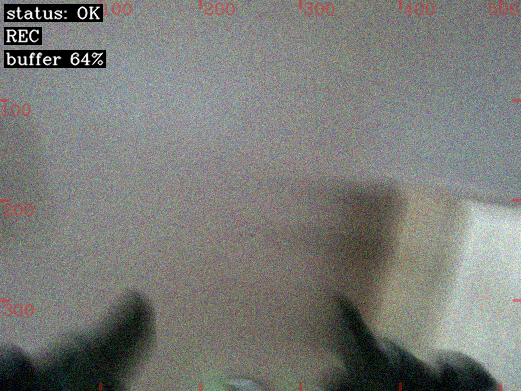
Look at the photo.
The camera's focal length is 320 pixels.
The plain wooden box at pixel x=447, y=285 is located 420 mm from the end effector's fingertips.
